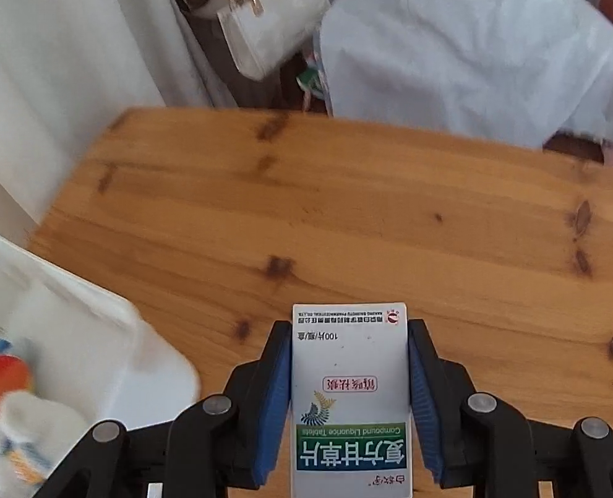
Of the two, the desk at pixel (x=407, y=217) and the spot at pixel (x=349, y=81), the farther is the spot at pixel (x=349, y=81).
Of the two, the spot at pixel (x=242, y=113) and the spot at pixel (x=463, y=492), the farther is the spot at pixel (x=242, y=113).
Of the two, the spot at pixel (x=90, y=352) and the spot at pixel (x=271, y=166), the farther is the spot at pixel (x=271, y=166).
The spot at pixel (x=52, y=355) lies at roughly 9.8 inches from the camera.
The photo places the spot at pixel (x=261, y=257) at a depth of 10.3 inches.
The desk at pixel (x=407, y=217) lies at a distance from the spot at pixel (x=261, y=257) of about 4.1 inches.
